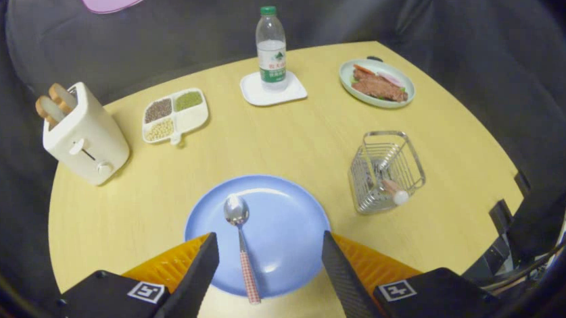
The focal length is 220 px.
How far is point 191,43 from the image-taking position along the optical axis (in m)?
0.550

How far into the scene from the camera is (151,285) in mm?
65

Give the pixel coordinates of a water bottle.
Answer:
(271,49)

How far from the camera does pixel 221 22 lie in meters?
0.524

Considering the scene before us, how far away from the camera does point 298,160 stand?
15.17 inches

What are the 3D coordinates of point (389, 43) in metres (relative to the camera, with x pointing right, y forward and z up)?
(0.470, 0.759, 0.571)

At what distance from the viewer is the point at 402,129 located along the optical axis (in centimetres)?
43.0

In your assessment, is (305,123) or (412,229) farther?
(305,123)

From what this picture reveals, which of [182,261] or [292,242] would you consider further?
[292,242]

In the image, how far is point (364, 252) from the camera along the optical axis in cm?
11.1

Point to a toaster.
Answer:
(84, 134)

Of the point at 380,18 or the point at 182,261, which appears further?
the point at 380,18

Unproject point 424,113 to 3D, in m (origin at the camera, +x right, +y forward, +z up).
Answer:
(0.357, 0.465, 0.129)

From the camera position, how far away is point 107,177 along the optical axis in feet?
1.127

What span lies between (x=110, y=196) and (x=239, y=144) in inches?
11.39

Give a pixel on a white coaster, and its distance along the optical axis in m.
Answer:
(273, 89), 0.482 m

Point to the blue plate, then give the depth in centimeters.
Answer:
(288,223), 31.0 centimeters

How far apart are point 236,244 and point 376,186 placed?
0.694 feet

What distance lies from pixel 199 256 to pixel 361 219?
274mm

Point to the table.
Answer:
(312, 136)

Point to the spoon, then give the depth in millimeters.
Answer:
(241, 244), 286 millimeters

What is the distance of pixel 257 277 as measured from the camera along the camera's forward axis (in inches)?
10.28

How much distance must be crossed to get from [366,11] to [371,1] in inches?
2.34
